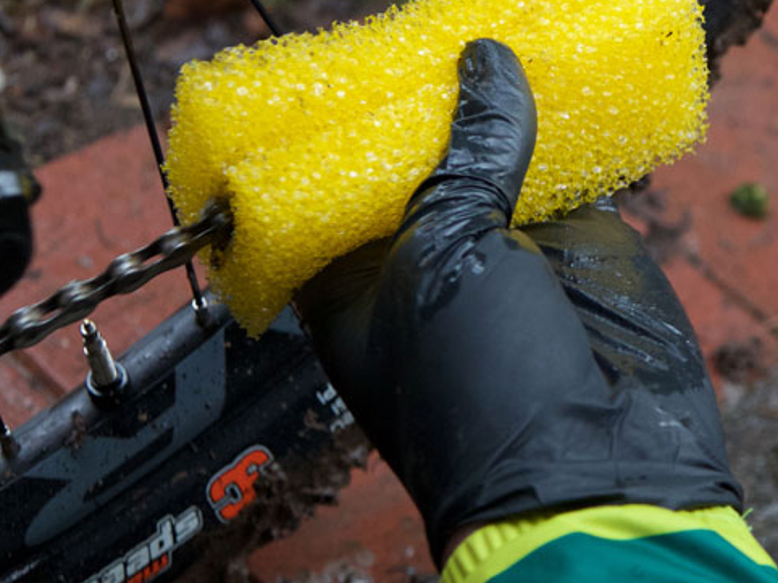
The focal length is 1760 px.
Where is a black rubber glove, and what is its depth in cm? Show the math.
Location: (515, 341)
Opposite edges: (418, 191), (627, 501)
Size in the image = √((627 - 418)² + (501 - 191)²) = 374 px
Physical size ≈ 9.8 cm
Depth = focal length × physical size / size in the image = 1760 × 9.8 / 374 = 46.1 cm
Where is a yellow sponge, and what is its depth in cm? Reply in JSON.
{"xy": [399, 96], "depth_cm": 48.7}
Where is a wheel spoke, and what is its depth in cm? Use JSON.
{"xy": [131, 54], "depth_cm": 50.9}
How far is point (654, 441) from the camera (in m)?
0.459
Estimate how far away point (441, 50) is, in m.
0.491
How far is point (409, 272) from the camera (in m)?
0.461
